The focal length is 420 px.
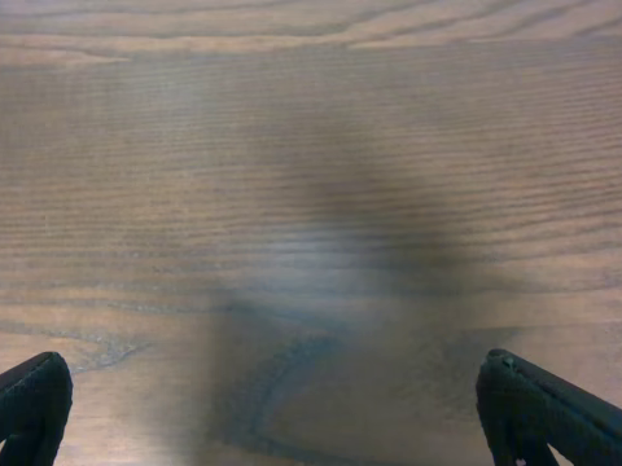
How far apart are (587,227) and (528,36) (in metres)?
0.137

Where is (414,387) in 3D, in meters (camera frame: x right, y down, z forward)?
(0.041, 0.063, 0.175)

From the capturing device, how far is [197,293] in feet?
0.614

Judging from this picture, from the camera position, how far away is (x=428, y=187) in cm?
22.1

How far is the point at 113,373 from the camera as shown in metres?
0.169

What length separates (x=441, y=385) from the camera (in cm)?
17.6

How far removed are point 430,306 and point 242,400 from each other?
0.297ft

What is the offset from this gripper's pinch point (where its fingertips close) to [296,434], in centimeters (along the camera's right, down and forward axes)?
(0.4, 4.4, 6.9)

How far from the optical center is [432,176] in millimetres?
224

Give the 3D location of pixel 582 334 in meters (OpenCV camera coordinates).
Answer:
(0.115, 0.043, 0.190)

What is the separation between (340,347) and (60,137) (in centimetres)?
18.9

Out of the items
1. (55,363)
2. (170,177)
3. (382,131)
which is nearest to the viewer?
(55,363)

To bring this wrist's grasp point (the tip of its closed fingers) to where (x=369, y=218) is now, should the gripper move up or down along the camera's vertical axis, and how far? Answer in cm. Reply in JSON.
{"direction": "up", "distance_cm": 4.2}

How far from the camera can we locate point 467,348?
7.23 inches

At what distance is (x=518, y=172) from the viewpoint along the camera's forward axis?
0.228m

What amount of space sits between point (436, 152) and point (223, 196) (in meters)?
0.115

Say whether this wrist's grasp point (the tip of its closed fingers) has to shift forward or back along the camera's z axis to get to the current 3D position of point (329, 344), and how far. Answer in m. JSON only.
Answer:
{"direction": "forward", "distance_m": 0.086}

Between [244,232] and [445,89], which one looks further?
[445,89]

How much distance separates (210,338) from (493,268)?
0.432 ft

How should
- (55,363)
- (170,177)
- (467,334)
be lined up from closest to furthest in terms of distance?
(55,363) → (467,334) → (170,177)

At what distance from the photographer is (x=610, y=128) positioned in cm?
24.4

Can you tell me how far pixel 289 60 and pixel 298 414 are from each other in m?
0.202

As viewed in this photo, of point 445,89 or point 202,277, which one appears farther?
point 445,89

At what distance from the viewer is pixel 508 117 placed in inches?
9.66

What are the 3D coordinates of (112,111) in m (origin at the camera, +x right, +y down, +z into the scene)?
(-0.116, -0.071, 0.234)

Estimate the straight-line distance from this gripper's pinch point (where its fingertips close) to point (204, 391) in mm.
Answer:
87

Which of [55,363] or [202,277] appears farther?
[202,277]
